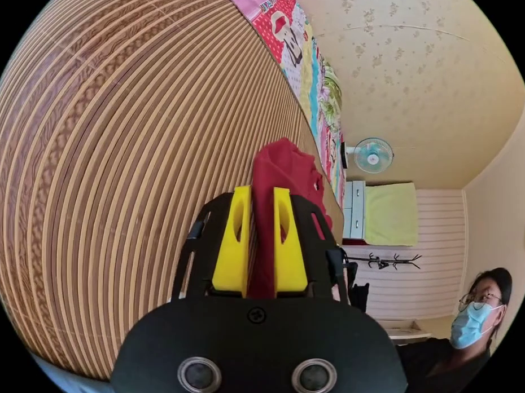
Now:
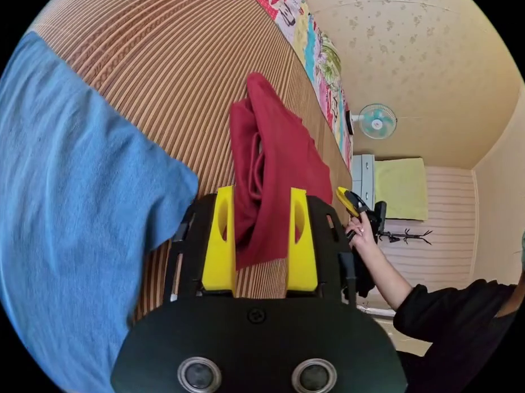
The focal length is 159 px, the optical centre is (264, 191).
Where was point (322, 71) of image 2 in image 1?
[324, 112]
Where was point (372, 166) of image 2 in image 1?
[363, 192]
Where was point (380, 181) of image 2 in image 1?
[371, 207]
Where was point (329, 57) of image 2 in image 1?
[331, 92]
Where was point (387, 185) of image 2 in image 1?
[377, 211]
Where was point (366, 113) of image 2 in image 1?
[362, 146]
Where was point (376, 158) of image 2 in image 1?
[367, 184]
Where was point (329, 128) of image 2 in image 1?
[327, 179]
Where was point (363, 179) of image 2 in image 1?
[354, 206]
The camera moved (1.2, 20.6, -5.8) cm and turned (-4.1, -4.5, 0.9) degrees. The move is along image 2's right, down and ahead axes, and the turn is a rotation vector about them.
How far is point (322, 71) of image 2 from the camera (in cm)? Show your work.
Same point in image 1: (324, 112)
Lens distortion: too large to triangulate
Estimated depth ≈ 65.6 cm
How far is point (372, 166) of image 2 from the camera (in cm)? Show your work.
Same point in image 1: (363, 192)
Lens distortion: too large to triangulate
Estimated depth ≈ 182.3 cm
